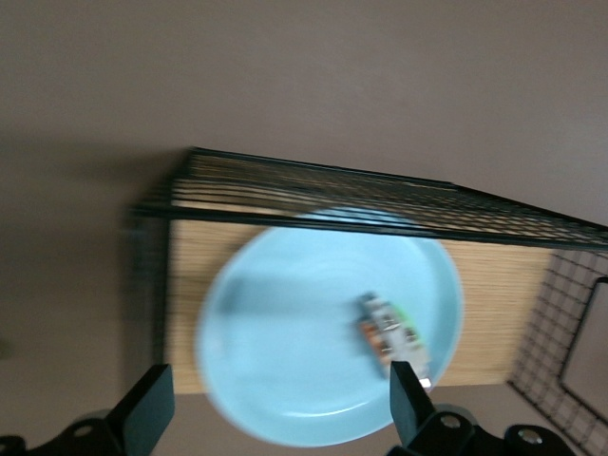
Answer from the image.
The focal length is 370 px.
What's the z-distance of the surface at (x=462, y=83) from the camera in mm? -> 404 mm
Which has more distance from the camera: the surface at (x=579, y=142) or the plate @ (x=284, y=342)? -> The surface at (x=579, y=142)
Please tell me the depth of the surface at (x=407, y=188) as seen from the camera. Answer in mm. -> 380 mm
What is the range offset of the surface at (x=432, y=41) behind the surface at (x=218, y=291) in mm? -> 151 mm
What's the distance between the plate @ (x=284, y=342) and the surface at (x=407, y=188) in mm? -> 206 mm
distance from camera to the surface at (x=38, y=432) in mm? -> 420 mm
Report the depth value at the surface at (x=199, y=406). Answer in mm. -> 457 mm
Distance, the surface at (x=218, y=291) to the surface at (x=579, y=142) in mm? -> 482 mm
